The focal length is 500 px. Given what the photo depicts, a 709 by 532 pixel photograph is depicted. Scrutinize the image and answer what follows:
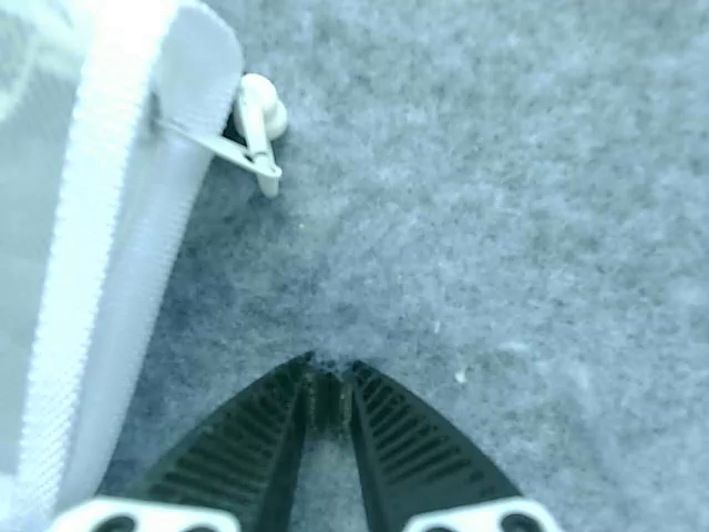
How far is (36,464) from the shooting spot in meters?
0.091

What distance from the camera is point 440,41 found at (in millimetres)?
112

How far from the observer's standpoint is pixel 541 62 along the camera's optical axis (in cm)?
11.2

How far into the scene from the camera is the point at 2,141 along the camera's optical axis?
107 mm

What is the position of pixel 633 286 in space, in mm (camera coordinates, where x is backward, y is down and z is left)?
(-113, 5, -60)

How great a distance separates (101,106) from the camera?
71mm

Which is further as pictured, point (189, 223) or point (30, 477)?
point (189, 223)

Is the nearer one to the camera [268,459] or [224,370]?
[268,459]

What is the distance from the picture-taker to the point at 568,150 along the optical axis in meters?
0.112

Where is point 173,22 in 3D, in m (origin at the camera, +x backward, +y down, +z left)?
(-0.071, -0.035, 0.028)

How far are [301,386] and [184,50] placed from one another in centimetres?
6.9

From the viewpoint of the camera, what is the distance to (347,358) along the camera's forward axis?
11.6 centimetres

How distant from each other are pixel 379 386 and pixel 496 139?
6.1 centimetres

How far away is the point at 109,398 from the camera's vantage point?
97 mm

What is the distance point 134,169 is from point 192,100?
0.016 meters

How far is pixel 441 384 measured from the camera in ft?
0.380

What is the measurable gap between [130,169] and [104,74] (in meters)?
0.013

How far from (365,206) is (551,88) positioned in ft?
0.161

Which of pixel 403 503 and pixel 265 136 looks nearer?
pixel 403 503

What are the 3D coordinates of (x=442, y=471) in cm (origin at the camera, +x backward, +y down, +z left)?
(-8.6, 3.5, -1.3)

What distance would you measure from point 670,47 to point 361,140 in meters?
0.071
